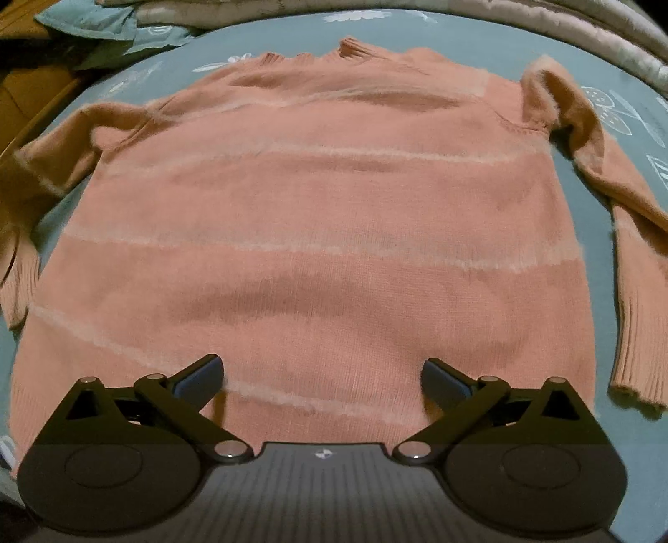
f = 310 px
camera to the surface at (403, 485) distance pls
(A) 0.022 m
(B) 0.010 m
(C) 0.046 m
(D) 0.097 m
(C)
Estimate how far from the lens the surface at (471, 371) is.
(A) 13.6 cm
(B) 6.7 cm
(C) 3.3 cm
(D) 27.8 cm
(A)
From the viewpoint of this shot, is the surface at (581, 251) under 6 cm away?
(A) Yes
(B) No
(B)
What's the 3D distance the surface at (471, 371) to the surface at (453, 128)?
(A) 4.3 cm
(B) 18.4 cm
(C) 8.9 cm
(B)
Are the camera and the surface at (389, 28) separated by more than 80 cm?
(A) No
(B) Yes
(A)
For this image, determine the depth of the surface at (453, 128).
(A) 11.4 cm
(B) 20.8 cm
(B)
